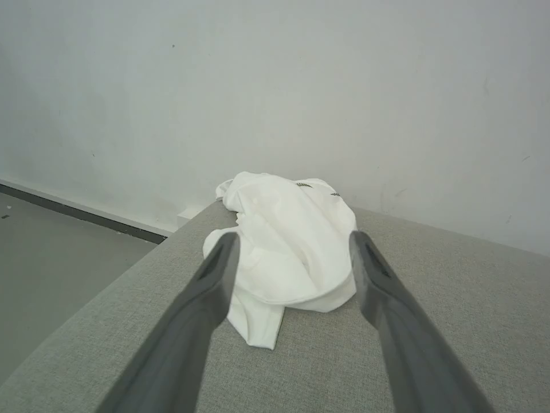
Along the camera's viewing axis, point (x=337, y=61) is 534 mm out.
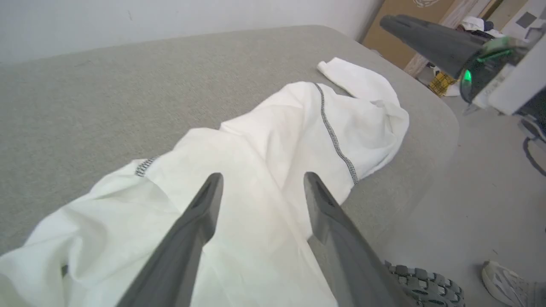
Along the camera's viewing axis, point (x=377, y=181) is 280 mm out.
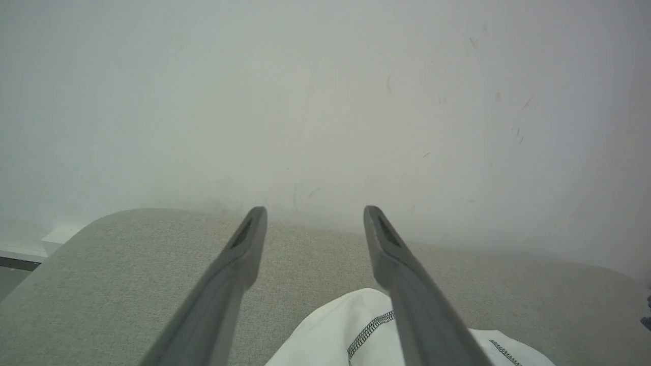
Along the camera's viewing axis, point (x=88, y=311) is 229 mm out.
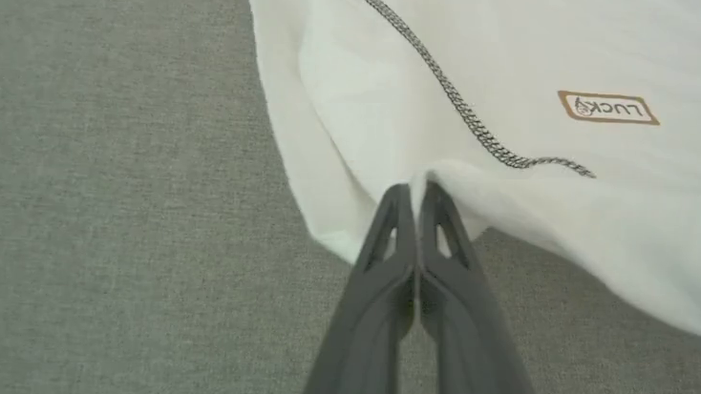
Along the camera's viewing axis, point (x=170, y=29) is 255 mm out.
